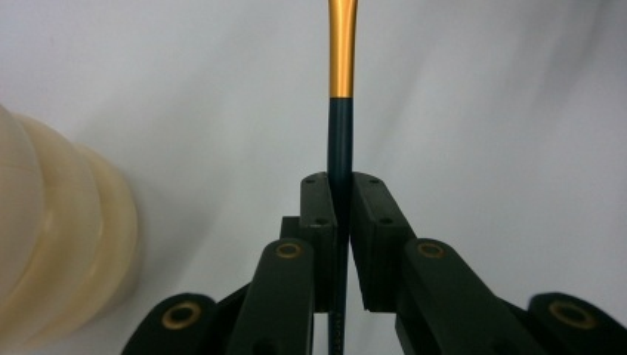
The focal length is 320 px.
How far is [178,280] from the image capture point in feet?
0.571

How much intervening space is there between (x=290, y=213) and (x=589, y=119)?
20.1cm

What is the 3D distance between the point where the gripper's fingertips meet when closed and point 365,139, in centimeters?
9.3

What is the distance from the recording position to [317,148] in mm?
196

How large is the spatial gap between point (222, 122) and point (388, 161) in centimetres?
10.5

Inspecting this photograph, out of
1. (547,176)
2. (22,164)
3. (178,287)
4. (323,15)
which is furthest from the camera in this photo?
(323,15)

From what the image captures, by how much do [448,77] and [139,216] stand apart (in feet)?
0.691

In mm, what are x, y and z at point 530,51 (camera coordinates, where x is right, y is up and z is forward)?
(149, 87, 219)

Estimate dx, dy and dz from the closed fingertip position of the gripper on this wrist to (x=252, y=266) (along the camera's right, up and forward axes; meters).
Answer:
(-0.044, -0.042, 0.063)

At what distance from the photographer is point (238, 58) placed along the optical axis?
0.694 ft

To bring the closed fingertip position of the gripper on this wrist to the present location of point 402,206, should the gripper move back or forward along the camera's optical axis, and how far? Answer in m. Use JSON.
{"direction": "forward", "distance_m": 0.074}

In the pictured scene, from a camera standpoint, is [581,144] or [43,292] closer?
[43,292]

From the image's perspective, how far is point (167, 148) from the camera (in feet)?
0.636

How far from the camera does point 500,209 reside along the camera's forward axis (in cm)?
18.9

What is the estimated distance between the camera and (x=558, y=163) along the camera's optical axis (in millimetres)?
198

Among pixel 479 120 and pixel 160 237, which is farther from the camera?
pixel 479 120

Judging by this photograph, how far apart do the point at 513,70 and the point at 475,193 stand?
9.3cm

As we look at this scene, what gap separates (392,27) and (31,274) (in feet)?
0.762

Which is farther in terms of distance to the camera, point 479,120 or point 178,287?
point 479,120

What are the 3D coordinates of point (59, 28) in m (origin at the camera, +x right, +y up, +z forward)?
(-0.171, 0.100, 0.214)

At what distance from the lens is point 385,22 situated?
0.222 metres

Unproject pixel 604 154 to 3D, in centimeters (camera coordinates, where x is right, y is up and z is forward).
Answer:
(18.2, 1.5, 20.0)

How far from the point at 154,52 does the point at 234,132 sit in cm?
8.0

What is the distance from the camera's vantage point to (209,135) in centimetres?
19.7

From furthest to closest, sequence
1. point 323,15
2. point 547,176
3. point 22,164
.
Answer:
point 323,15
point 547,176
point 22,164

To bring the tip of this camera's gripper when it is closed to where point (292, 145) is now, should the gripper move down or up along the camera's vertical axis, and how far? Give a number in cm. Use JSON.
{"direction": "up", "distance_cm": 2.7}

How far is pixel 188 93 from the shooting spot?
0.204 m
